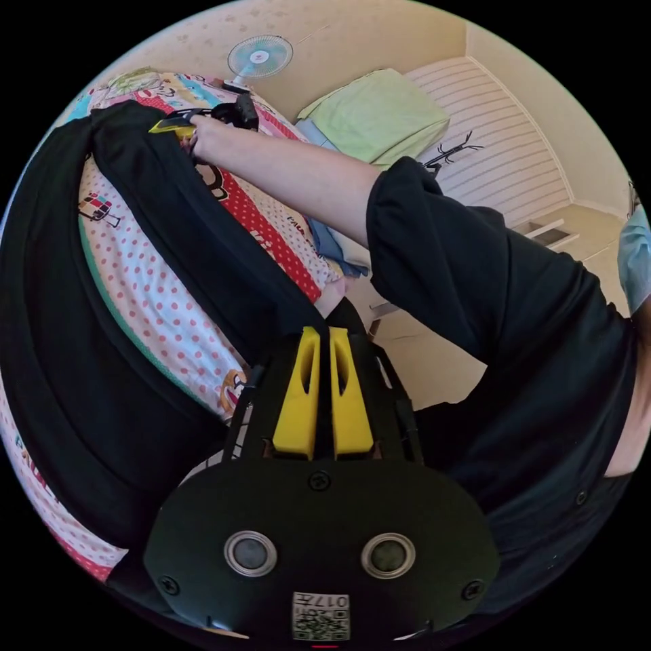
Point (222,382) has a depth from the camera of 18.4 centimetres.
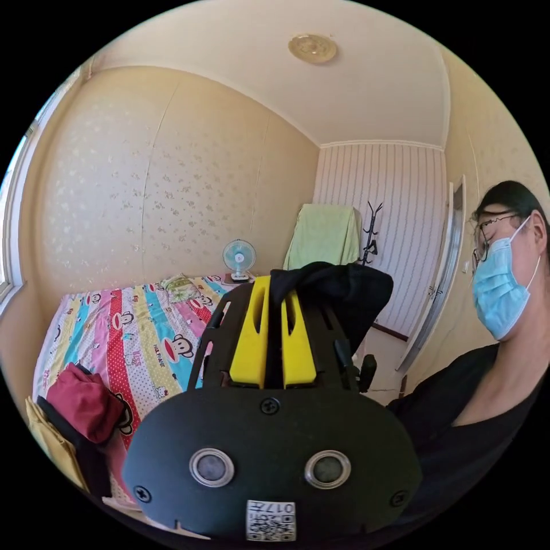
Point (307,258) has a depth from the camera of 225.0 centimetres.
